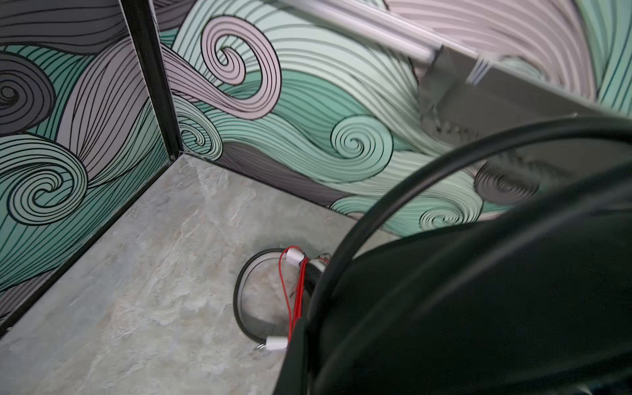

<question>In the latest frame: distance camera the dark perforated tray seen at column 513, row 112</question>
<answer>It's roughly 22.6 centimetres from the lens.</answer>
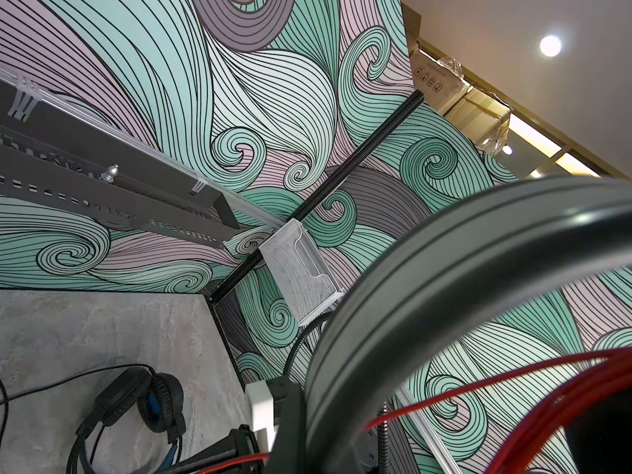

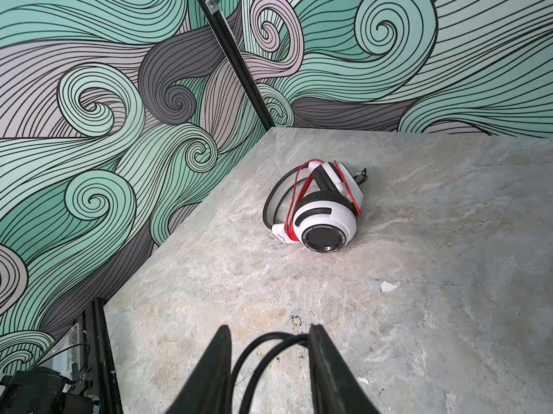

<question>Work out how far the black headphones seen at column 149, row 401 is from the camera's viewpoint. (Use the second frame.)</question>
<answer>It's roughly 54.8 centimetres from the lens.</answer>
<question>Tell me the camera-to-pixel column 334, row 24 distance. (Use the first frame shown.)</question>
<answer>Looks like 34.7 centimetres.</answer>
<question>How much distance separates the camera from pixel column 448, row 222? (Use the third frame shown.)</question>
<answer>The depth is 34.8 centimetres.</answer>
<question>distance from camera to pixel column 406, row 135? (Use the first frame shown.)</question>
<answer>Around 44.2 centimetres.</answer>
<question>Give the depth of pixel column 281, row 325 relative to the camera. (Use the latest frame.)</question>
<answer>Roughly 36.1 centimetres.</answer>
